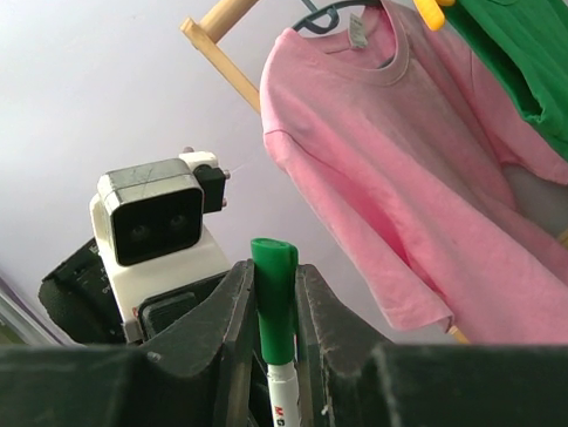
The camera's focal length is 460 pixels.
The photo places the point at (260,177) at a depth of 63.8cm.
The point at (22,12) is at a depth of 60.5cm.
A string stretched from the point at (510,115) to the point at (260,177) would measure 33.4cm.
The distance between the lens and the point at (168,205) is 20.0cm.
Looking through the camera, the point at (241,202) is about 64.4cm away.
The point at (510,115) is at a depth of 58.5cm.
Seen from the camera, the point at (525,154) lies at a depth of 59.9cm.
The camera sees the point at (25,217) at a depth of 65.0cm.
